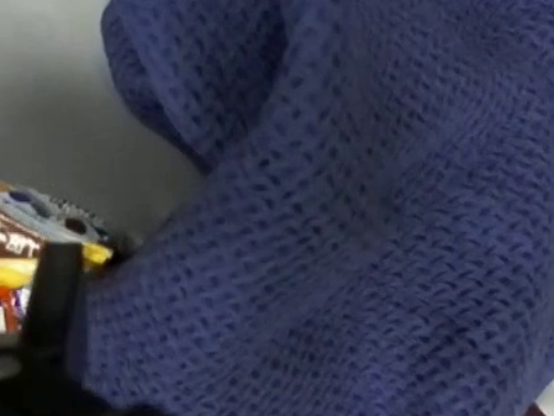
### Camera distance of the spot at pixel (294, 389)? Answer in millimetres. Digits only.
223

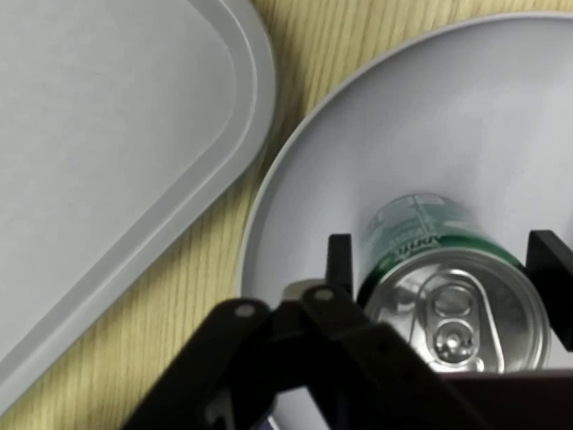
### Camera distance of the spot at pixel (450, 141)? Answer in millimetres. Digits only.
228

